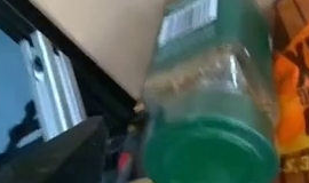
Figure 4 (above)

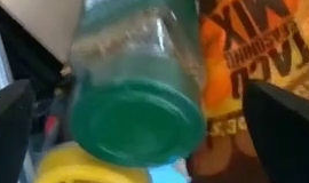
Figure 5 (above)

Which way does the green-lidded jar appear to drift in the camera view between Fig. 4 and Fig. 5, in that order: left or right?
left

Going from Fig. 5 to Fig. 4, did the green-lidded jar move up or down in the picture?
down

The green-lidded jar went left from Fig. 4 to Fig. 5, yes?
yes

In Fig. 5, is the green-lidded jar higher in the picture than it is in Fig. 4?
yes

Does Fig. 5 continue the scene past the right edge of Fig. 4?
yes

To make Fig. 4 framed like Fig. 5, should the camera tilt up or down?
down

